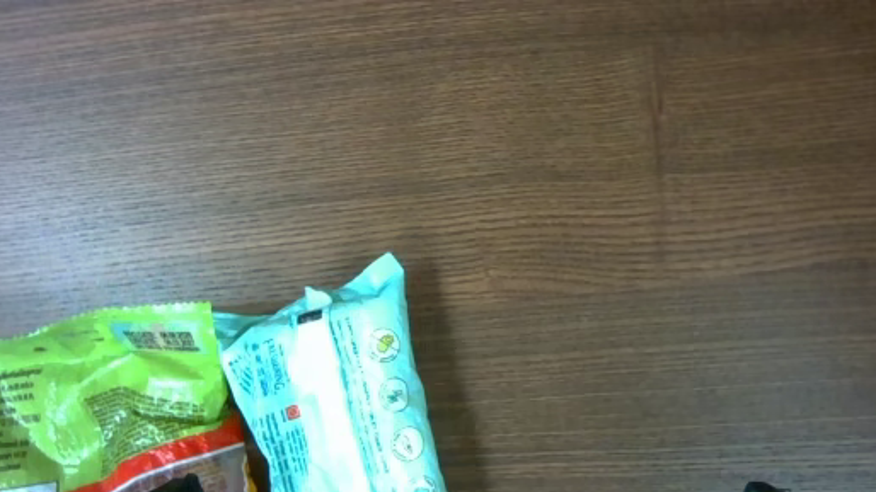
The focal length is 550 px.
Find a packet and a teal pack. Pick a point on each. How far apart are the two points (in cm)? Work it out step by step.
Packet: at (79, 414), depth ≈ 22.5 cm
Teal pack: at (317, 360), depth ≈ 20.7 cm
Difference across the image ≈ 10.7 cm
Depth difference = 22.5 − 20.7 = 1.8 cm
Straight-line distance = √(difference across the image² + depth difference²) = √(10.7² + 1.8²) = 10.9 cm
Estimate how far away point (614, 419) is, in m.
0.232
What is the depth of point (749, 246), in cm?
23.2
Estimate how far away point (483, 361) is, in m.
0.234
